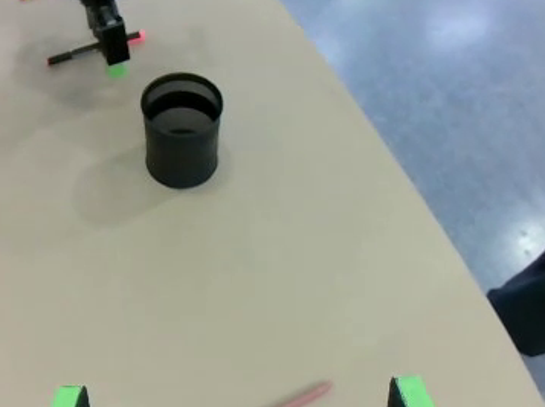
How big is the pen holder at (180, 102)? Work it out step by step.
Real span ≈ 12.3 cm
Edge pixels: (181, 73), (181, 188)
Apparent span = 188 - 73 = 115 px
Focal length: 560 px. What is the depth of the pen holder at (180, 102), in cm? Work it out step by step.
Distance from the camera = focal length * real span / apparent span = 560 * 12.3 / 115 = 59.9 cm
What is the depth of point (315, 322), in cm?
54.9
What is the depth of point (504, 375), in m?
0.534
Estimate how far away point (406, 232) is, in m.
0.604
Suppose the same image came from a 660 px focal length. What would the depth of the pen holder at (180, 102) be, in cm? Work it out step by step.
Distance from the camera = focal length * real span / apparent span = 660 * 12.3 / 115 = 70.6 cm
